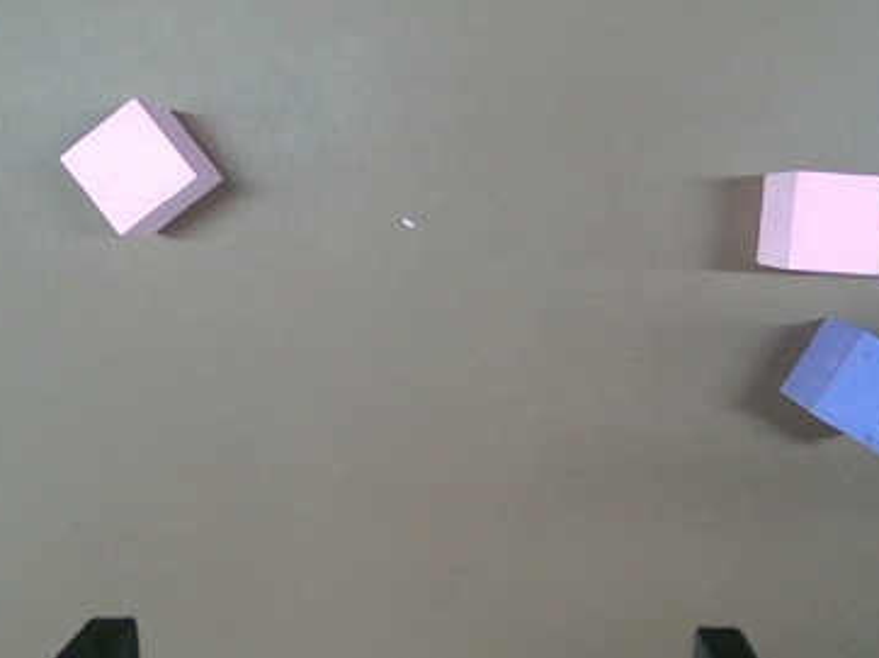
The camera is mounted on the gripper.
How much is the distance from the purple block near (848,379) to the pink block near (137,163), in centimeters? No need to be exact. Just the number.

45

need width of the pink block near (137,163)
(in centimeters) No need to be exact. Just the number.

7

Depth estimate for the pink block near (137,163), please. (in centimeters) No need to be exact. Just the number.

57

